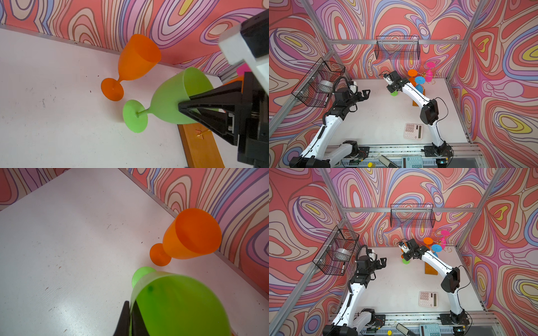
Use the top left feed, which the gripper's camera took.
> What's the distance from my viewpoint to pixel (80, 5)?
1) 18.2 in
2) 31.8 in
1) 18.2 in
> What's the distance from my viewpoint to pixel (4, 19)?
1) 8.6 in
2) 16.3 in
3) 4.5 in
2) 16.3 in
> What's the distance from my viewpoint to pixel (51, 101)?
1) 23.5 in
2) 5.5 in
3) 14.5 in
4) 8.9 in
3) 14.5 in
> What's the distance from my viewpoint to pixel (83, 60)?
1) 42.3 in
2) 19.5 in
2) 19.5 in
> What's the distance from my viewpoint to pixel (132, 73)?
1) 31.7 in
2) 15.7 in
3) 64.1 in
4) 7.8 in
2) 15.7 in
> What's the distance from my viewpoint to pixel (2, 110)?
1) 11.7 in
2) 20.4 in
1) 11.7 in
